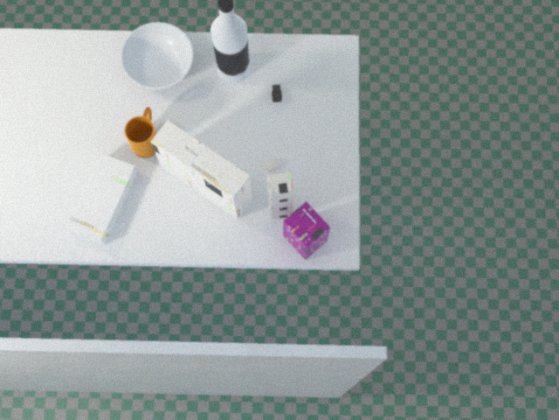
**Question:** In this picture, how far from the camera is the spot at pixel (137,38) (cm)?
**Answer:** 193

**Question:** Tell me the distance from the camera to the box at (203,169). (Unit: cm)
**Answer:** 171

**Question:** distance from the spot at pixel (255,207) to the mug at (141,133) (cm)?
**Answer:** 31

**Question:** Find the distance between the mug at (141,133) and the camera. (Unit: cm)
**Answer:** 190

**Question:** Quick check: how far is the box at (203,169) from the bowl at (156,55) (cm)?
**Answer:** 39

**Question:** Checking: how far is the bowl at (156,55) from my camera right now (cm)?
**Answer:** 195

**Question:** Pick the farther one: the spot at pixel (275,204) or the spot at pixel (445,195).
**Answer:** spot at pixel (445,195)

